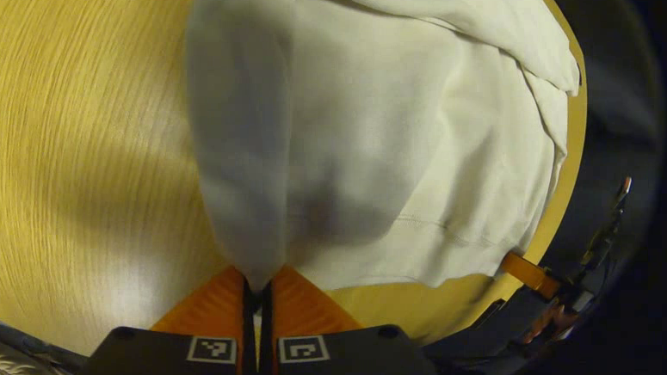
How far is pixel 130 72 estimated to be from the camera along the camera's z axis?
11.0 centimetres

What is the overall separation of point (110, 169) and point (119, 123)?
0.034 meters

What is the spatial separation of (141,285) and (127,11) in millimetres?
223

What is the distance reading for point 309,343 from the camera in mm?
71

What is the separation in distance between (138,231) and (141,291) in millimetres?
68

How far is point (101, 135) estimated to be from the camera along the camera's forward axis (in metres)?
0.116

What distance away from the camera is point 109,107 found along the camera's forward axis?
0.369 ft

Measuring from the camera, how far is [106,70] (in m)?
0.103

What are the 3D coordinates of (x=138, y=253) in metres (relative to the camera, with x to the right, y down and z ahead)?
(-0.130, 0.059, 0.153)

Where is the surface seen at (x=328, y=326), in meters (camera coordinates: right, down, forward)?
(0.002, 0.057, 0.089)

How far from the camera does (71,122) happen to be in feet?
0.342

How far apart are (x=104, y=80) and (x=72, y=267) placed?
0.171m

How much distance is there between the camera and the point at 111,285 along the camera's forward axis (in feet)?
0.508

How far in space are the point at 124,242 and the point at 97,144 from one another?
0.081 metres

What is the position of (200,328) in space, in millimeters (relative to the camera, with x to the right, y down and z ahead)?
(-41, 59, 77)

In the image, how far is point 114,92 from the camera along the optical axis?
110 millimetres

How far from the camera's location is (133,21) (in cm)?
9.8
